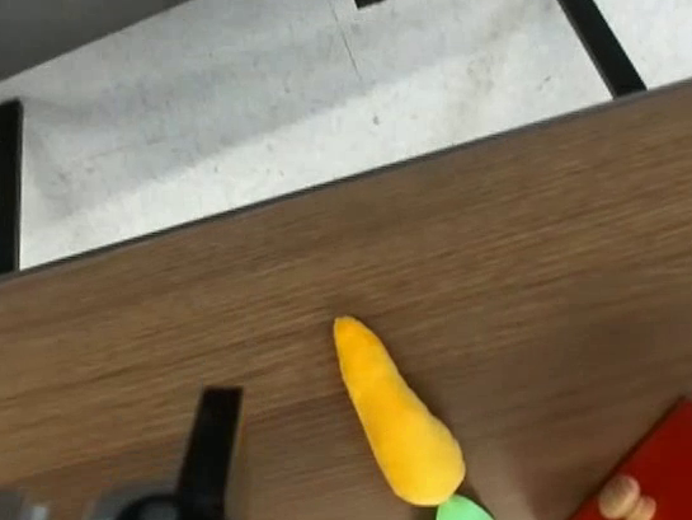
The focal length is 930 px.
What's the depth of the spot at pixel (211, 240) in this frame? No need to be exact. It's roughly 46 cm from the lens.
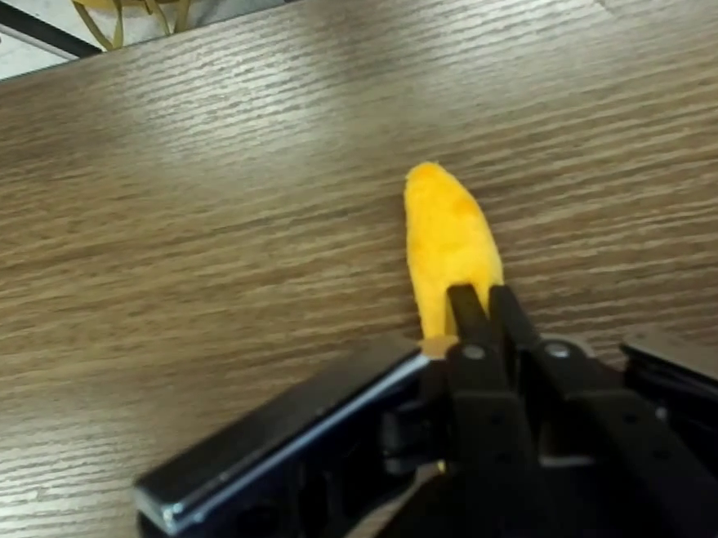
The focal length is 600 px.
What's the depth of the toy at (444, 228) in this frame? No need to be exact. It's roughly 18 cm from the lens.
